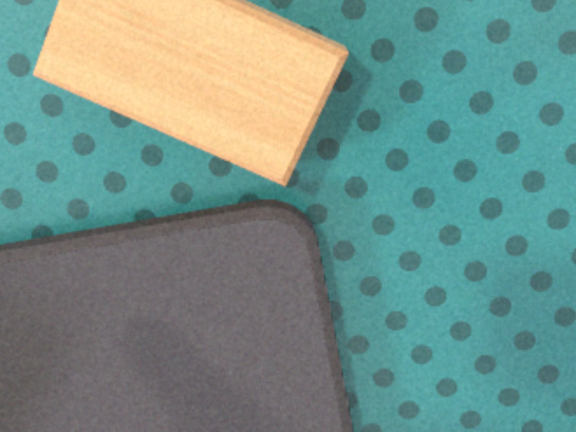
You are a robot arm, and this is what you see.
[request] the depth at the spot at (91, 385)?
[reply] 15.9 cm
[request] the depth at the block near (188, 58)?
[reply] 13.0 cm
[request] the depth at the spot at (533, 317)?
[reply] 16.1 cm
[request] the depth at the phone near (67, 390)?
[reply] 15.9 cm
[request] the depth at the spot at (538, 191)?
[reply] 15.2 cm
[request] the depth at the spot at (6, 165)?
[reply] 15.2 cm
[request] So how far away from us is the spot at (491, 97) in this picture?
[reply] 14.6 cm
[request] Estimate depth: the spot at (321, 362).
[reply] 15.6 cm
